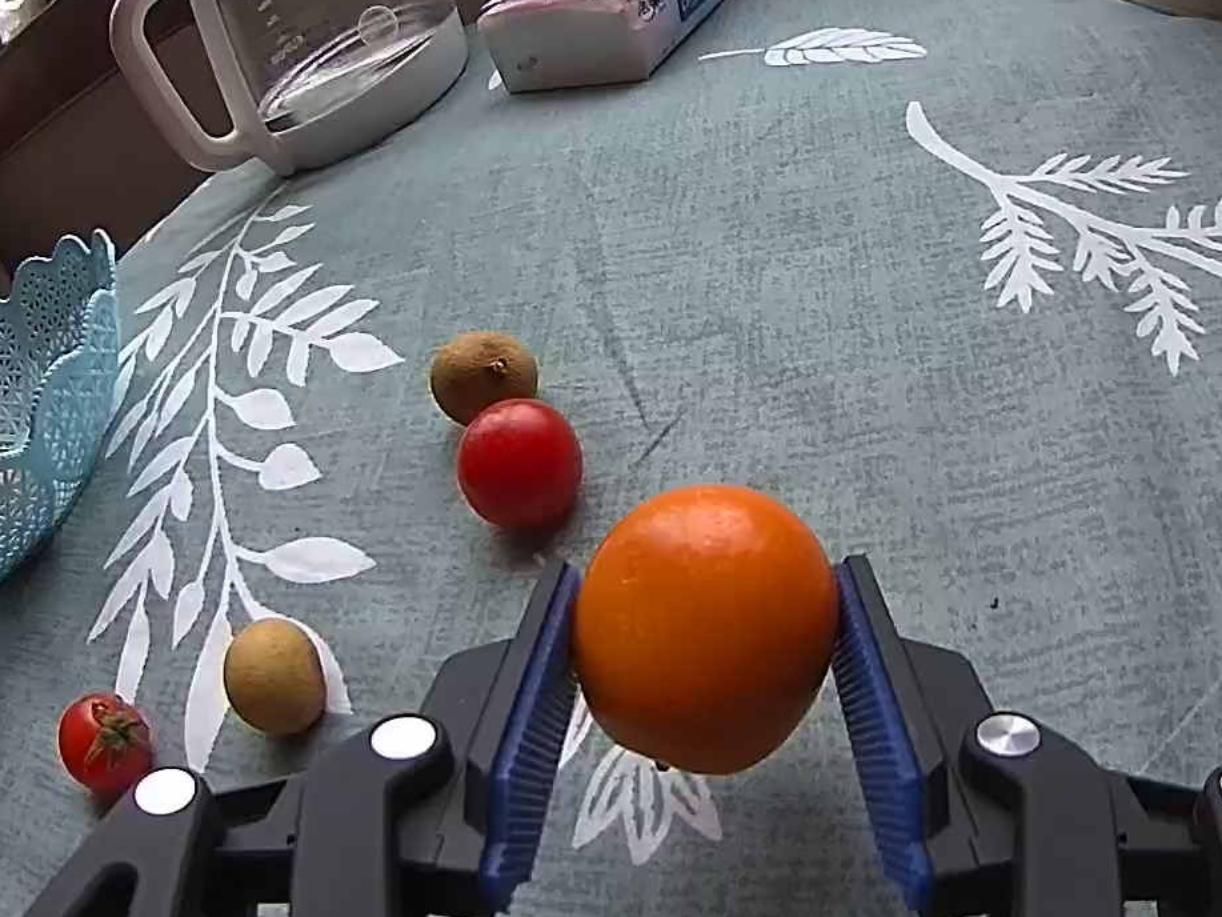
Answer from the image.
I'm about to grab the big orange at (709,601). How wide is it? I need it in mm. around 34 mm
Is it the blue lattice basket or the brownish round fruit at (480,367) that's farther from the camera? the blue lattice basket
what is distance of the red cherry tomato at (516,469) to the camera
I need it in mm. around 178 mm
